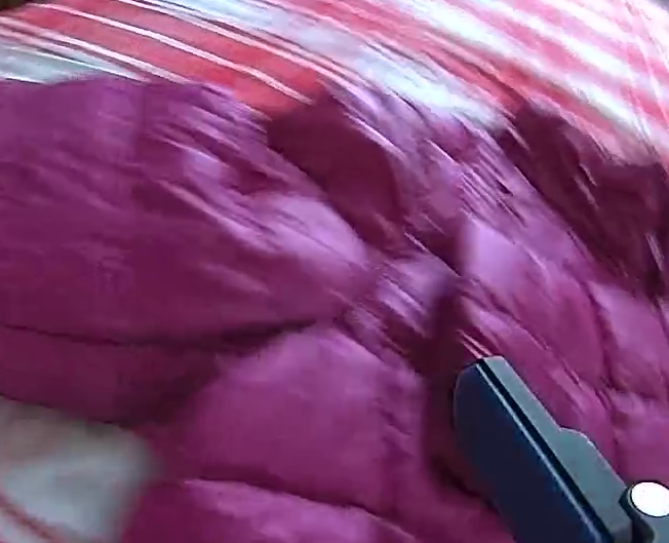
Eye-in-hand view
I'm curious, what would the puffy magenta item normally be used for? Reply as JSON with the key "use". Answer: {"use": "keeping a person warm"}
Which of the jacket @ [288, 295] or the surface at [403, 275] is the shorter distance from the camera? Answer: The jacket @ [288, 295].
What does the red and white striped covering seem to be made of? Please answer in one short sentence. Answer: It seems to be made of cloth.
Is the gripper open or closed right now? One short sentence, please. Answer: I can't tell, because only one dark finger of it is clearly in view.
